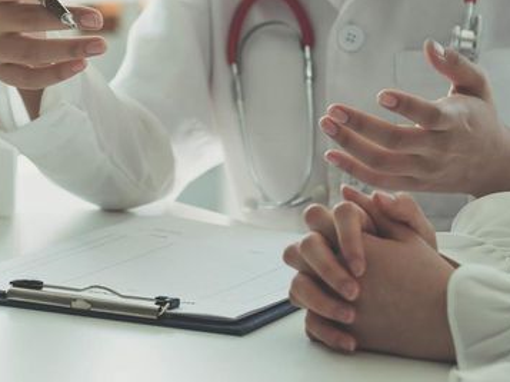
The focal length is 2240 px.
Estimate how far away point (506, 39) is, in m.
1.930
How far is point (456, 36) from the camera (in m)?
1.897
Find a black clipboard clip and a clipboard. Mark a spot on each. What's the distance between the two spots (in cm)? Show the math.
Black clipboard clip: pixel (90, 299), depth ≈ 154.8 cm
Clipboard: pixel (139, 268), depth ≈ 164.4 cm
Difference across the image ≈ 3.5 cm
Depth difference = 164.4 - 154.8 = 9.6 cm
Distance = sqrt(difference across the image^2 + depth difference^2) = sqrt(3.5^2 + 9.6^2) = 10.2 cm
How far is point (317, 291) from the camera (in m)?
1.490
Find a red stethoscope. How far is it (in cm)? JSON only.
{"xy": [309, 37], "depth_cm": 197.4}
